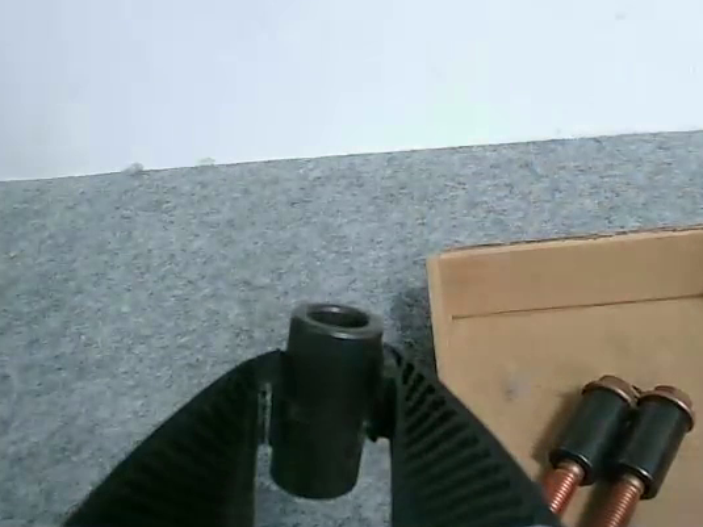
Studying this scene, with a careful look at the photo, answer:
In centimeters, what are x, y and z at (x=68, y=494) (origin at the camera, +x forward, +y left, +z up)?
(24.3, 11.4, -9.3)

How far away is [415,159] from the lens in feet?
1.442

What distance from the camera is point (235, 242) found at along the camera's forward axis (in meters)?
0.380

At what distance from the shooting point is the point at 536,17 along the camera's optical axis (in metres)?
0.387

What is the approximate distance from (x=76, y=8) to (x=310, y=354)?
0.399 metres

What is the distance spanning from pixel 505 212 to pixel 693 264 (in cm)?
11.8

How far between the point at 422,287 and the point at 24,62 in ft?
1.132

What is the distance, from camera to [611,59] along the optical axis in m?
0.399

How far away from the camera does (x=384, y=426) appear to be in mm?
120

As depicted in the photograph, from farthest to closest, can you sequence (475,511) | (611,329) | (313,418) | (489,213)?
(489,213), (611,329), (313,418), (475,511)

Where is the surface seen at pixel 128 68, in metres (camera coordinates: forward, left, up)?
(0.435, 0.164, 0.143)

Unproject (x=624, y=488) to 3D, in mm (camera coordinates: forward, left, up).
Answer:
(208, -95, -78)

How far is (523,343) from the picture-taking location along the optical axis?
0.908ft

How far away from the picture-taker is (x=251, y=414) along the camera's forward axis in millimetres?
107

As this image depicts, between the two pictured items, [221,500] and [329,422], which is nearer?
[221,500]

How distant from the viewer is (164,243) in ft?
1.284

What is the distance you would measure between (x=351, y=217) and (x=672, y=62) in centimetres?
24.1

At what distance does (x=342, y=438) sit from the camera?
0.119 meters

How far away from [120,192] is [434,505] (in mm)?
425

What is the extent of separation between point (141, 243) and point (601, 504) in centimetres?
30.9

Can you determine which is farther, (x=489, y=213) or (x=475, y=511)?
(x=489, y=213)

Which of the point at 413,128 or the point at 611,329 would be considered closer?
the point at 611,329

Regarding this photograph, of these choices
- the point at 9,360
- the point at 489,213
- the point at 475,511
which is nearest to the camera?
the point at 475,511
